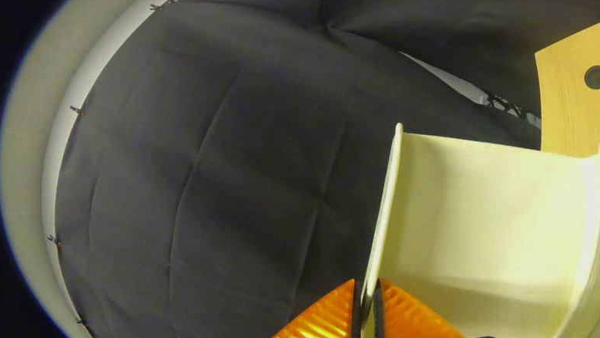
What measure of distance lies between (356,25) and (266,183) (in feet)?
1.94

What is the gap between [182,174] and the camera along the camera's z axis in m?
0.68

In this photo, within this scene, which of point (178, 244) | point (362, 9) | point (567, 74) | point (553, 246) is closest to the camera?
point (553, 246)

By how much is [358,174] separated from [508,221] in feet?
1.72

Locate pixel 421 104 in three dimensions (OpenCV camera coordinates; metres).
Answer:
(0.352, -0.229, 0.671)

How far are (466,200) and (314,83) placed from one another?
624 mm

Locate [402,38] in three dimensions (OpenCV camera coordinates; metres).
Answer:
(0.268, -0.448, 0.604)

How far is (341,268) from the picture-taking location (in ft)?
2.09

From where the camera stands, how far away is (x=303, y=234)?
0.65 m

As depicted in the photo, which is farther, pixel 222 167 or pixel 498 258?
pixel 222 167

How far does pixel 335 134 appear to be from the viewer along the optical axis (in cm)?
68.6

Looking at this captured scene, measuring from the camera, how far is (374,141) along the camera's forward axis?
0.68 m

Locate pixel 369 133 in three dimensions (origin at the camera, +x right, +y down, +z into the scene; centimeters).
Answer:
(19.0, -11.4, 68.0)

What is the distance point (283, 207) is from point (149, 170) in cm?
44.5

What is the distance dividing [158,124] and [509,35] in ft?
3.33

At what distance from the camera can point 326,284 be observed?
0.63 meters

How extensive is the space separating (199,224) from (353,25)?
30.95 inches

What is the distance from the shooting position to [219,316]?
60.1 centimetres

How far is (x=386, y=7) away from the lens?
0.51m

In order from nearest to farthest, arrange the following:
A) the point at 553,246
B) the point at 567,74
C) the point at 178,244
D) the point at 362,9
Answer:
1. the point at 553,246
2. the point at 567,74
3. the point at 362,9
4. the point at 178,244

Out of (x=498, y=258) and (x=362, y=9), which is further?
(x=362, y=9)

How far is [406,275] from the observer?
0.16 m
